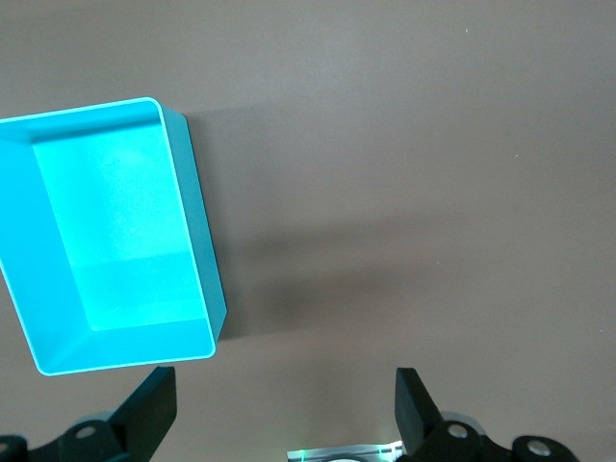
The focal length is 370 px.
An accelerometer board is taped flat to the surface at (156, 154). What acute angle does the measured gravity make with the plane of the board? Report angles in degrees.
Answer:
89 deg.
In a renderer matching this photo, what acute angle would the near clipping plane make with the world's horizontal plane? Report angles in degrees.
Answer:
13 deg.
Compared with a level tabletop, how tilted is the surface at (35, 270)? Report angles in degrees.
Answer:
89 deg.
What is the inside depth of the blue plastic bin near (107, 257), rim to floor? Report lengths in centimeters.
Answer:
10.4 cm.
